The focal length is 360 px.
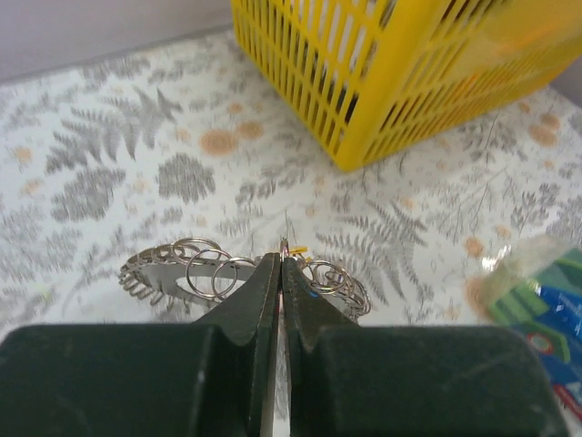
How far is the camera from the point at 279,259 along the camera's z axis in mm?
141

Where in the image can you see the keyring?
(195, 269)

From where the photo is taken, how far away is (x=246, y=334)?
2.76 inches

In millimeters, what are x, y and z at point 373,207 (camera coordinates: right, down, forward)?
(94, -15, 374)

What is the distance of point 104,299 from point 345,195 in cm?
24.6

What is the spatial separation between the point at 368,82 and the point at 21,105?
1.202ft

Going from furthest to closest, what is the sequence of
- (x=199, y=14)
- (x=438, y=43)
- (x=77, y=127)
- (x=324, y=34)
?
1. (x=199, y=14)
2. (x=77, y=127)
3. (x=324, y=34)
4. (x=438, y=43)

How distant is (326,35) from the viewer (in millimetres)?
293

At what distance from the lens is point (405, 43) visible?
0.234 m

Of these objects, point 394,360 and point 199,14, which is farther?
point 199,14

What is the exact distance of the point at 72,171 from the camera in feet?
1.136

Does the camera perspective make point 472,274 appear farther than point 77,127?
No

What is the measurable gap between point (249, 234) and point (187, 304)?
8.5 cm

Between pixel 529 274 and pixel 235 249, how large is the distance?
0.813 ft

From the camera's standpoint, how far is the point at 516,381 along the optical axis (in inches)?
1.19

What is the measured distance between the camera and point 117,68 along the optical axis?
1.413ft

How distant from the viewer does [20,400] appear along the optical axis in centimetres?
2.9

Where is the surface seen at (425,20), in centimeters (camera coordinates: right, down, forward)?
(8.7, -12.4, 21.7)
